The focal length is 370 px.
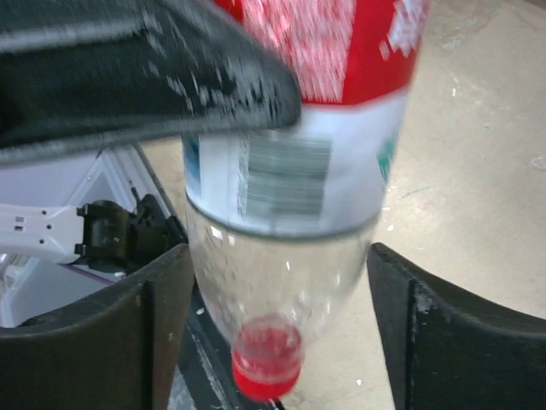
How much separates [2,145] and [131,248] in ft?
1.514

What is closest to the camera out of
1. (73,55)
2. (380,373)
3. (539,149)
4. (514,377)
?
(514,377)

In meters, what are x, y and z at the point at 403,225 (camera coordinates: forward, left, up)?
(0.384, -0.138, -0.022)

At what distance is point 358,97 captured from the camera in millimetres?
78

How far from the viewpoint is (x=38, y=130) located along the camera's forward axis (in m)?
0.082

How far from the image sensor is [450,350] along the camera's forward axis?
0.074 metres

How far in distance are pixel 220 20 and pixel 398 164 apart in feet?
1.185

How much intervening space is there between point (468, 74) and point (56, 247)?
49.3 cm

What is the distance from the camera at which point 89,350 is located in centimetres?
7.0

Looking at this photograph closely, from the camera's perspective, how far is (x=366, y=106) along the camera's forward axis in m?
0.079

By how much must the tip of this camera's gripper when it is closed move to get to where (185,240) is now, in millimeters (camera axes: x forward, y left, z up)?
(425, 138, -37)

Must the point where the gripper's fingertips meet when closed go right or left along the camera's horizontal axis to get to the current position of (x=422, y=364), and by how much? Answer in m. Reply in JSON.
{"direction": "right", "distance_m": 0.034}

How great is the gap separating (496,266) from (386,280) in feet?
0.883

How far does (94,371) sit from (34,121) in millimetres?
55

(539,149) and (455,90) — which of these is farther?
(455,90)

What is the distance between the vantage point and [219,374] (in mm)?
477

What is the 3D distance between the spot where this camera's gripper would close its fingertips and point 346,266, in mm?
43

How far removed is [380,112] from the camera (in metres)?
0.082

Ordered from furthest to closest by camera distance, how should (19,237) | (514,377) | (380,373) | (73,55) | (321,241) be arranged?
(19,237), (380,373), (321,241), (73,55), (514,377)

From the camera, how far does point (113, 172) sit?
71.8 centimetres

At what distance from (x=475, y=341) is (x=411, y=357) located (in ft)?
0.120

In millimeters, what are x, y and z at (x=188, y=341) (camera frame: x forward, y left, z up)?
(517, 118, -191)

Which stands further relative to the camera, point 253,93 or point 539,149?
point 539,149

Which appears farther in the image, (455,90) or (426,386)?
(455,90)

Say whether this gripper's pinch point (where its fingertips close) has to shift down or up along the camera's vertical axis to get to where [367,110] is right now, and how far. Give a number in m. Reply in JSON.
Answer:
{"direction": "up", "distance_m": 0.038}

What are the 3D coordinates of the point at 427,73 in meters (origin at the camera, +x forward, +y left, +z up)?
(0.402, -0.171, 0.146)

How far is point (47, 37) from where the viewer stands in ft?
0.240
